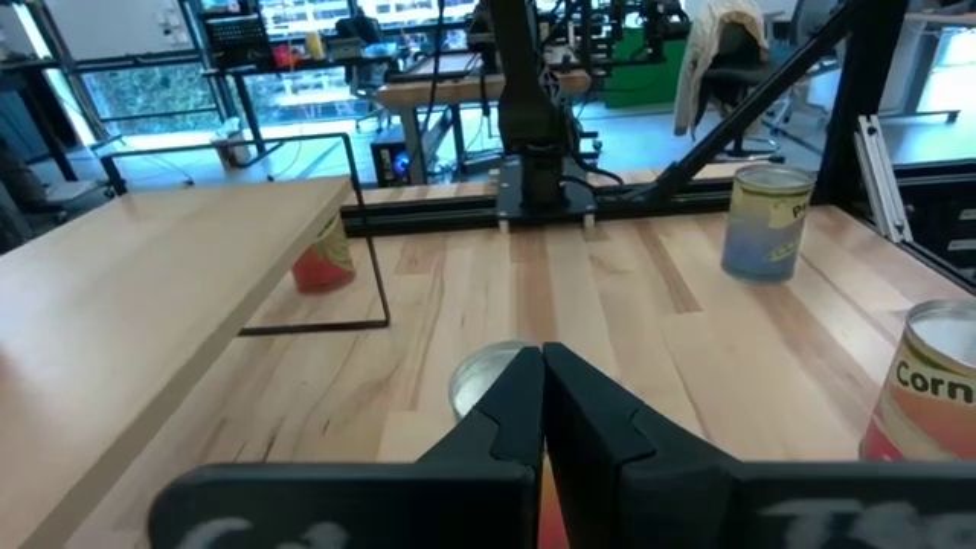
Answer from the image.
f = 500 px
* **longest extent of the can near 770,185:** 11.1 cm
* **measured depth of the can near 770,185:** 43.6 cm
